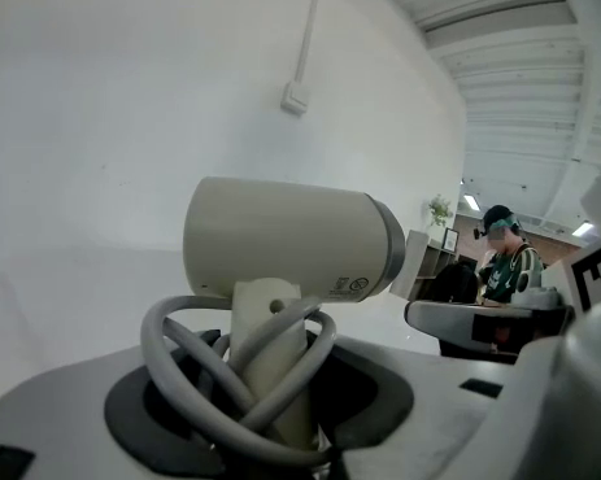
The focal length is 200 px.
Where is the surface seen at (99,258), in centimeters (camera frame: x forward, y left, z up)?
(33.3, 49.9, -5.2)

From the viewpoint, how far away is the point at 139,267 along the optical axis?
371 mm

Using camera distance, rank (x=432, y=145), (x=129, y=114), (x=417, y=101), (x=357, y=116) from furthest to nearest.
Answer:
(x=432, y=145) → (x=417, y=101) → (x=357, y=116) → (x=129, y=114)

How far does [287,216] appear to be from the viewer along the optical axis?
109 millimetres

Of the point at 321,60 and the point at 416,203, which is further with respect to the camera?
the point at 416,203

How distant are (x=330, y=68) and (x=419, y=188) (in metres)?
0.931

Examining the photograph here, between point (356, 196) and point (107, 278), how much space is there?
483 millimetres

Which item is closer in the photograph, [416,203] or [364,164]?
[364,164]

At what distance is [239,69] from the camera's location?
467 millimetres

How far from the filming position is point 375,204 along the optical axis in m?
0.132

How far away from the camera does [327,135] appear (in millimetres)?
708

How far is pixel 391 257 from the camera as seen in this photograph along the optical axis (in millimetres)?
122

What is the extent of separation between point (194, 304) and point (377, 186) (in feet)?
3.272

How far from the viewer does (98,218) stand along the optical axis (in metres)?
0.354

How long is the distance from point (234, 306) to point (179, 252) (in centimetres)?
53.8

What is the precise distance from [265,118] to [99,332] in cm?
68.0

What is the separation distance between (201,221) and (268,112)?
0.612 metres

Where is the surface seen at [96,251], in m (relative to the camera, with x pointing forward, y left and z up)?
(0.357, 0.547, -0.034)

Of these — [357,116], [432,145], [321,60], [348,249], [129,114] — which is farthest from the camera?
[432,145]

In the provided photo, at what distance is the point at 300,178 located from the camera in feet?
2.255

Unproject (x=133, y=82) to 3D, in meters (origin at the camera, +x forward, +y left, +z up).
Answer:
(0.313, 0.425, 0.435)

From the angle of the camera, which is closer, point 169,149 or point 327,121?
point 169,149

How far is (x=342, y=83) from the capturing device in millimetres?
689
